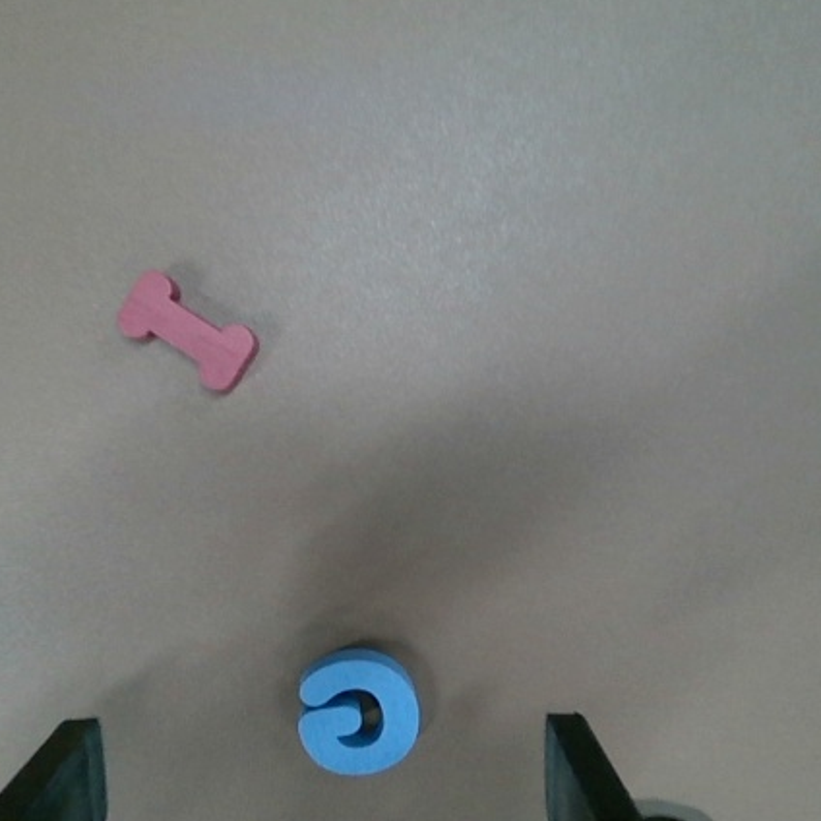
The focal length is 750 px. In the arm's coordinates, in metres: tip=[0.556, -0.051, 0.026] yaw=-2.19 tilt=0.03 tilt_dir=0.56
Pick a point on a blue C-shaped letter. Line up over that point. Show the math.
Blue C-shaped letter: at (347, 750)
Where the gripper would land: (335, 679)
Gap right in the picture ≈ 0.003 m
Gap up in the picture ≈ -0.019 m
Picture right, in the arm's axes = (cos(yaw), sin(yaw)) = (cos(-2.19), sin(-2.19)) = (-0.580, -0.814)
Picture up, in the arm's axes = (-sin(yaw), cos(yaw)) = (0.814, -0.580)
Move = gap right · picture right + gap up · picture up = 0.003 · (-0.580, -0.814) + (-0.019) · (0.814, -0.580) = (-0.017, 0.009) m
Target = tip + move = (0.556, -0.051) + (-0.017, 0.009) = (0.539, -0.042) m
Length of the move = √((-0.017)² + 0.009²) = 0.019 m
Already lined up (within 0.02 m)? 0.019 < 0.02, so yes
